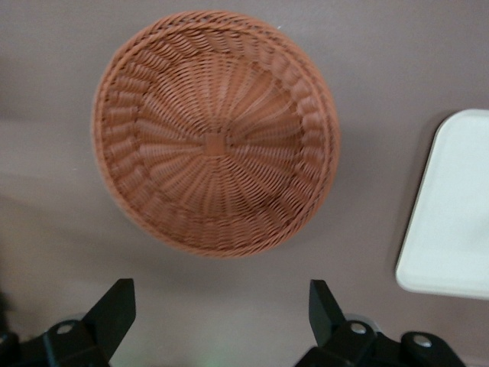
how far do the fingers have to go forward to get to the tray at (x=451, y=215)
Along where the gripper points, the separation between its tips and the tray at (x=451, y=215) is 24.2 cm.

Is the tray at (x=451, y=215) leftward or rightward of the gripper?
The lateral correction needed for the tray at (x=451, y=215) is to the right.

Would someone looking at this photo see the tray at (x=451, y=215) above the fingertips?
Yes.

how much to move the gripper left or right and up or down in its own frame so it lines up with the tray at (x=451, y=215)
The sideways and vertical offset from the gripper's axis to the tray at (x=451, y=215) is 29.7 cm to the right and 2.7 cm down.

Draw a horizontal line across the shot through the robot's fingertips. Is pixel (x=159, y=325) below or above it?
Pixel (x=159, y=325) appears below the robot's fingertips in the shot.

